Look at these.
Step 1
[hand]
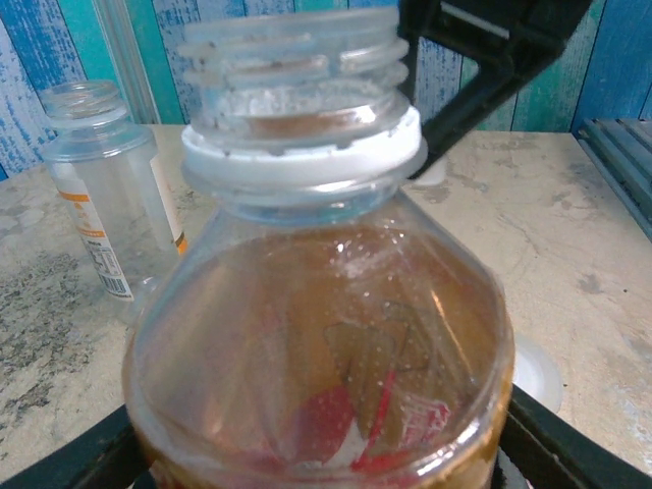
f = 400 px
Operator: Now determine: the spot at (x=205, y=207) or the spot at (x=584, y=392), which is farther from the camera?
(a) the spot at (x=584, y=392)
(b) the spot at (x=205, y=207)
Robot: b
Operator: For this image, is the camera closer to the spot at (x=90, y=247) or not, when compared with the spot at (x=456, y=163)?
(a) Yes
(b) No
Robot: a
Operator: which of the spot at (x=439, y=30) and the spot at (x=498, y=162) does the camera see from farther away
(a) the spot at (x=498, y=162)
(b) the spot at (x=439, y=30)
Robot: a
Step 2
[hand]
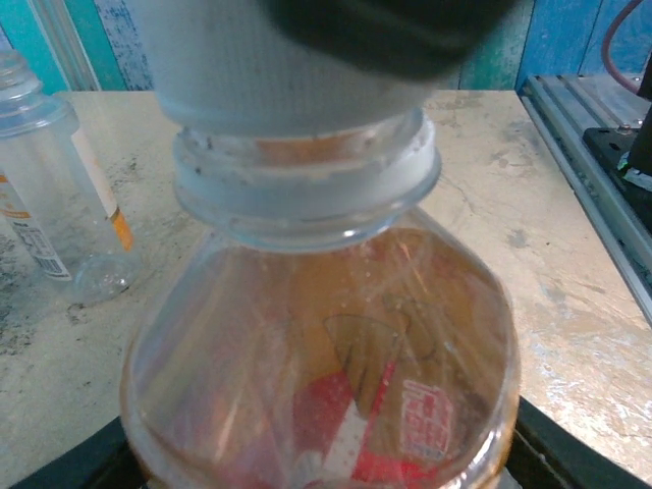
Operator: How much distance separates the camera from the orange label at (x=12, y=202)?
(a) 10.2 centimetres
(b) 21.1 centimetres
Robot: b
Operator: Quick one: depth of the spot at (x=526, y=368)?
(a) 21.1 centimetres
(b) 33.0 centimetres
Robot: a
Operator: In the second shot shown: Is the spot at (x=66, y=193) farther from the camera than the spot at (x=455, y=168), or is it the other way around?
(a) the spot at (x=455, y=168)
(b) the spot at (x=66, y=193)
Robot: a
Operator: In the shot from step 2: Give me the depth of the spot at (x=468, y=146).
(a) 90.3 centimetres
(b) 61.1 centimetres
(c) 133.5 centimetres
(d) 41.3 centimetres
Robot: d
